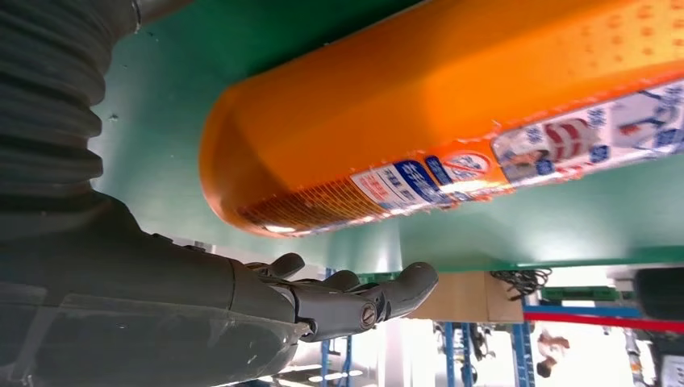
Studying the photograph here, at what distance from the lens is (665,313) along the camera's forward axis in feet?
2.256

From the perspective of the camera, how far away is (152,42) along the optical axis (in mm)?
155

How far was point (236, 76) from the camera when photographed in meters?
0.174

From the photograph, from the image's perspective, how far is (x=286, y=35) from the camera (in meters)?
0.147

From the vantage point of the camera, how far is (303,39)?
0.150 m

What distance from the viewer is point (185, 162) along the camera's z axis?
278mm

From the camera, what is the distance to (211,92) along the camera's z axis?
188 mm

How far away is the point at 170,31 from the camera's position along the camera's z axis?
0.147 m

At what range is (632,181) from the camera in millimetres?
284
